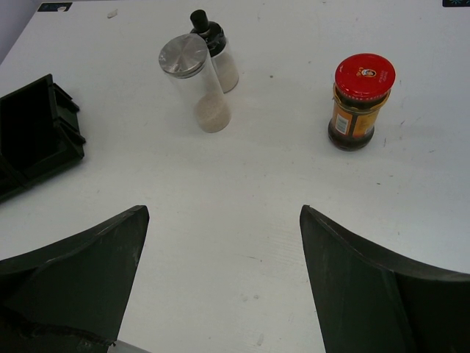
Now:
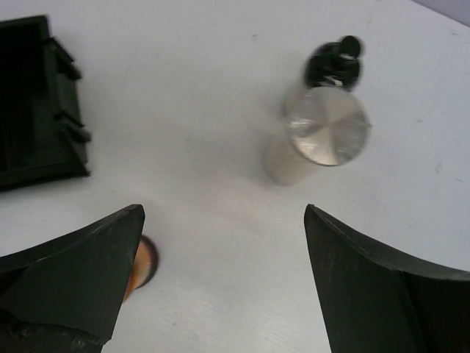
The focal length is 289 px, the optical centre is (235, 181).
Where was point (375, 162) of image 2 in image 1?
[282, 97]
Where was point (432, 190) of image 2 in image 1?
hidden
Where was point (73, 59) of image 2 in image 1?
[71, 98]
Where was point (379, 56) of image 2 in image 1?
[272, 32]
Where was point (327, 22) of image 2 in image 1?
[231, 26]
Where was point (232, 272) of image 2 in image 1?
[184, 200]
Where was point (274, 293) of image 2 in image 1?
[217, 207]
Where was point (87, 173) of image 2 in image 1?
[83, 161]
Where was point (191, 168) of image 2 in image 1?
[149, 141]
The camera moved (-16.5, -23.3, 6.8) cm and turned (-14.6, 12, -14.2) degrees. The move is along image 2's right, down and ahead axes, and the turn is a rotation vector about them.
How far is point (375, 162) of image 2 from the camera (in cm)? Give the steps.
In image 1: (282, 97)
Lens distortion: small
Without the rotation = (282, 97) rotated by (14.6, -12, 14.2) degrees = (254, 21)
Disparity in y = 21 − 162 = -141 px
Pixels from centre = 21 − 181 = -160 px
Depth = (focal length × move down − pixels from centre × move ahead) ÷ disparity = (289 × (-23.3) − (-160) × 6.8) ÷ (-141) = (-6733.7 − (-1088)) ÷ (-141) = -5645.7 ÷ (-141) = 40.0 cm
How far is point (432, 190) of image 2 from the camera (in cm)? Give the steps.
In image 1: hidden, so can't triangulate
Depth ≈ 39.8 cm
